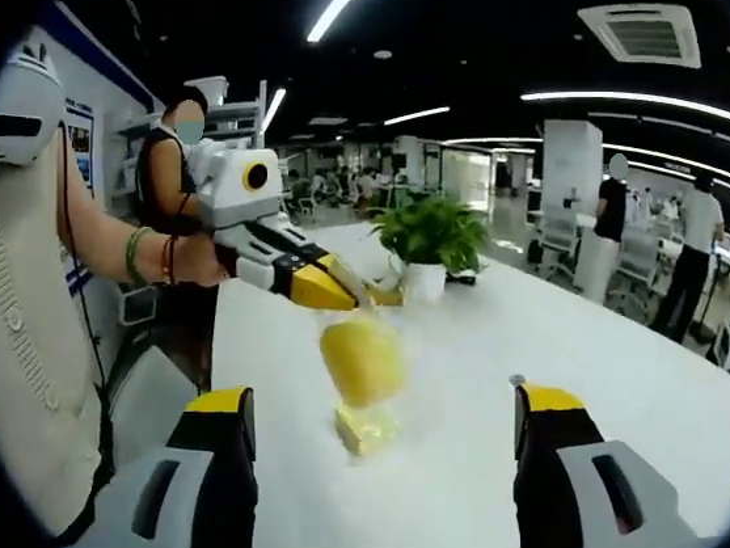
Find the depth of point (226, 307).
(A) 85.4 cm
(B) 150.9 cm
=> (A)
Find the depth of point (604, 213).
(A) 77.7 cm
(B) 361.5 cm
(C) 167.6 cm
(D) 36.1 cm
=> (C)
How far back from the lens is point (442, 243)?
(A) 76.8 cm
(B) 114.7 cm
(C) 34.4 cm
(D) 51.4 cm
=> (A)
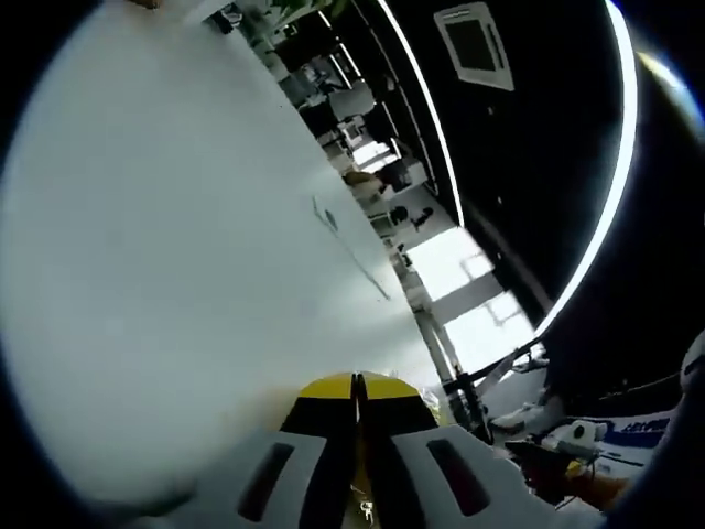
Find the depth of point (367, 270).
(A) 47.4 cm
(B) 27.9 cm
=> (A)
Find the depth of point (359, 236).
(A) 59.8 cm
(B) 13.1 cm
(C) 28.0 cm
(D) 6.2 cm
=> (A)
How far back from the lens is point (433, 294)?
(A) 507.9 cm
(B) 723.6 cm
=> (A)
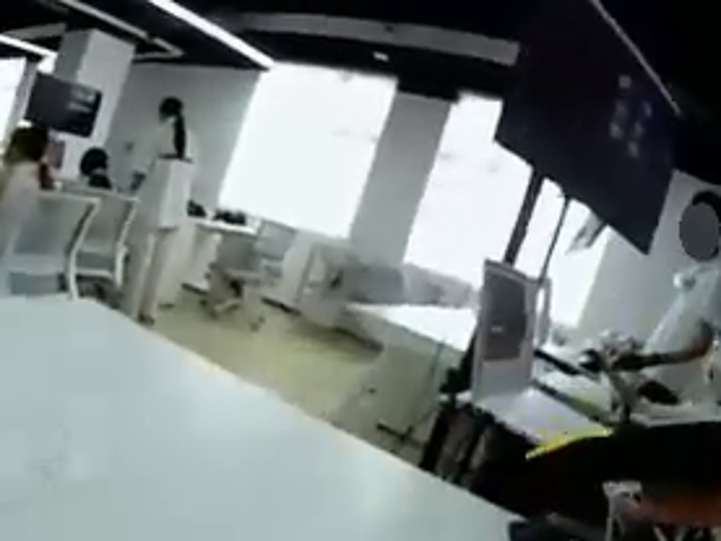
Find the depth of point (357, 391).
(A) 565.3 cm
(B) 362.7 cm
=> (B)
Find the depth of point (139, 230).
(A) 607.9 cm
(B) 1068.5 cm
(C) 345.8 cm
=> (C)
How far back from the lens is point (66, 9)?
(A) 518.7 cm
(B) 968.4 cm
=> (A)
